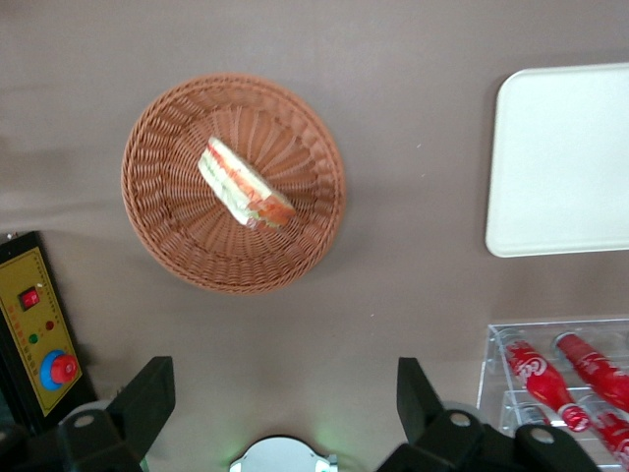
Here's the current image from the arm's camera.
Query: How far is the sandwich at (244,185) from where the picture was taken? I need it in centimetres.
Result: 44.5 cm
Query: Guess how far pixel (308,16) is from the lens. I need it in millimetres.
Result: 481 mm
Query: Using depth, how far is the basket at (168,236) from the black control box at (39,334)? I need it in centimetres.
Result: 23.7 cm
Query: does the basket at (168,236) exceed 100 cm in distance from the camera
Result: No
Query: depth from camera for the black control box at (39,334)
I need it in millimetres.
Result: 549 mm
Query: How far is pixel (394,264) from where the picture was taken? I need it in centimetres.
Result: 59.3 cm
